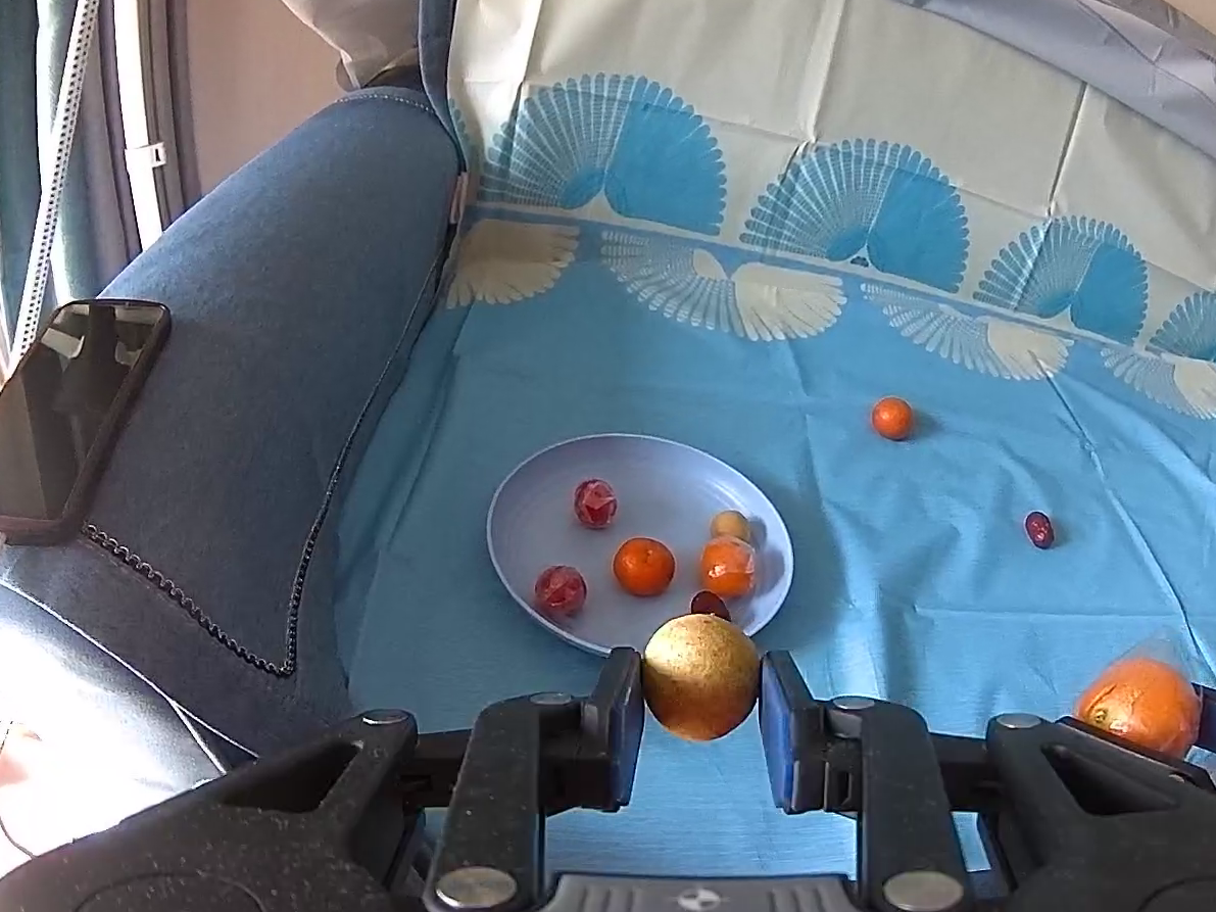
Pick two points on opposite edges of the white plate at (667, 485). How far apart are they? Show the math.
Physical span ≈ 19.8 cm
Edge pixels: (491, 559), (782, 520)
Span in pixels = √((782 - 491)² + (559 - 520)²) = 294 px
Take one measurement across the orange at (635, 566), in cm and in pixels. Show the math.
Physical span ≈ 3.9 cm
Edge pixels: (612, 566), (674, 566)
Span in pixels = 674 - 612 = 62 px
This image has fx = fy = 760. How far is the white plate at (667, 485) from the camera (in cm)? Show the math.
Distance from the camera = focal length × physical span / span in pixels = 760 × 19.8 / 294 = 51.2 cm
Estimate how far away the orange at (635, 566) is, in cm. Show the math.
Distance from the camera = focal length × physical span / span in pixels = 760 × 3.9 / 62 = 47.8 cm
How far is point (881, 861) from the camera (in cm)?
6.5
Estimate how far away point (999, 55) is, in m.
0.72
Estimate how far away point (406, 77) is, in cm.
73.2
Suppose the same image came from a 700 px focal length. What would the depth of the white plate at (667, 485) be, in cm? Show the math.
Distance from the camera = focal length × physical span / span in pixels = 700 × 19.8 / 294 = 47.1 cm
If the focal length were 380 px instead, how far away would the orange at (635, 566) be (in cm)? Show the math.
Distance from the camera = focal length × physical span / span in pixels = 380 × 3.9 / 62 = 23.9 cm
